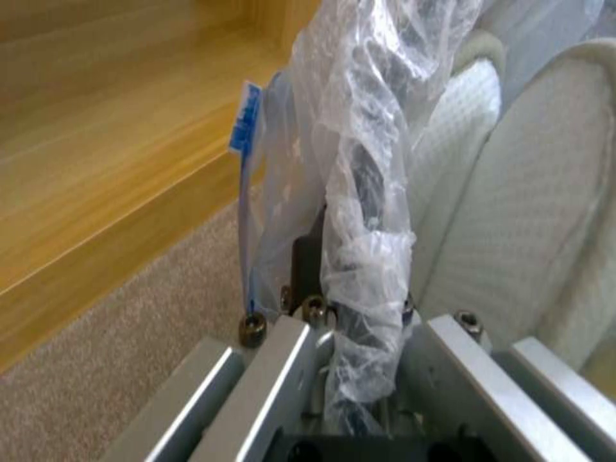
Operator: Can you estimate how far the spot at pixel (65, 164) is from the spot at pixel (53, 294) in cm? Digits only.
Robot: 11
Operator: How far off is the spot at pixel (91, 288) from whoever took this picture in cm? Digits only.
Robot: 36
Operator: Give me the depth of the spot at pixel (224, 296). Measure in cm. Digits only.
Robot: 42
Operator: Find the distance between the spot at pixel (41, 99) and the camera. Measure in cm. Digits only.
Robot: 38
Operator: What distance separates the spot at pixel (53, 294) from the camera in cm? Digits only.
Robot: 32
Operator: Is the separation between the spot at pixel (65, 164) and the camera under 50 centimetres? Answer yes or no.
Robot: Yes
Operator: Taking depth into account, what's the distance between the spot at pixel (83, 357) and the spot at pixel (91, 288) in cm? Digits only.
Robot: 6
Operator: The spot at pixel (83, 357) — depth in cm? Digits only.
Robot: 35
